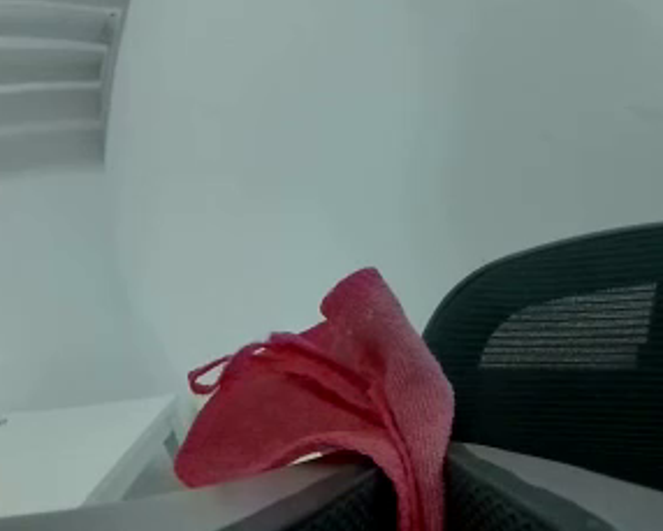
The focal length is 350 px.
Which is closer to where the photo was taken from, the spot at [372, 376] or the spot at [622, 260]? The spot at [372, 376] is closest.
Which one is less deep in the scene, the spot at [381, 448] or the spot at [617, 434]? Closer: the spot at [381, 448]
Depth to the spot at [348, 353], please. Depth: 0.110 m.
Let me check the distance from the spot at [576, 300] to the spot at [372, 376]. They're about 0.115 m apart.
